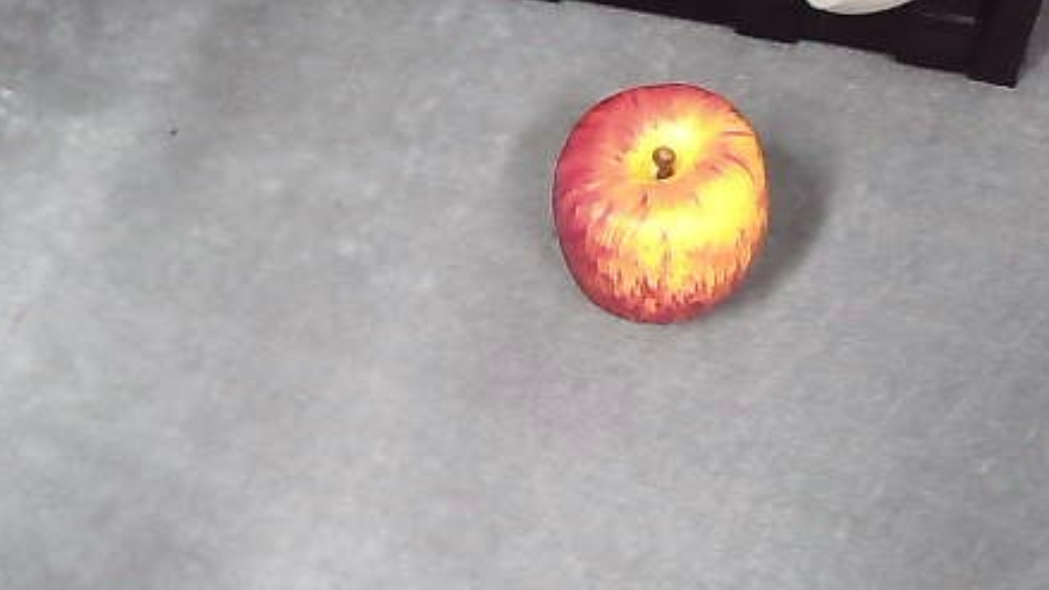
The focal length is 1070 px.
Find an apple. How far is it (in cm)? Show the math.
Pixel: (660, 194)
Endpoints: (659, 87), (659, 321)
Size in pixels = 321 - 87 = 234 px
Real size ~ 7.6 cm
Depth = focal length * real size / size in pixels = 1070 * 7.6 / 234 = 34.8 cm
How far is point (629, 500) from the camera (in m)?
0.371
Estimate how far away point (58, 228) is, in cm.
49.5
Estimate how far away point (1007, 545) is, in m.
0.331
